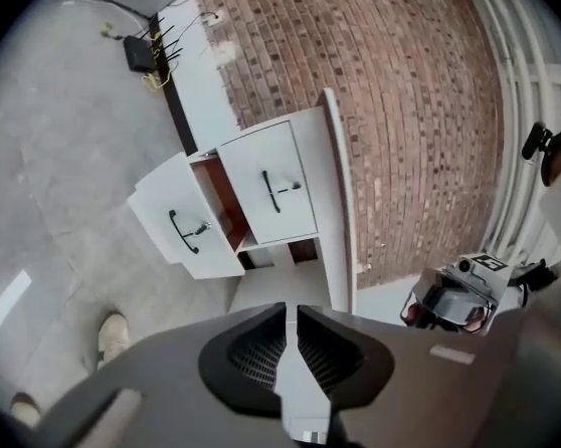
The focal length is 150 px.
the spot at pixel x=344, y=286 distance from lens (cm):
66
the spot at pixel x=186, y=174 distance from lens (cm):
39
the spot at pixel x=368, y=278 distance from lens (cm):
111
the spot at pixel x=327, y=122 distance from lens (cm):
30
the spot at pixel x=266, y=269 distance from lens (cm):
110
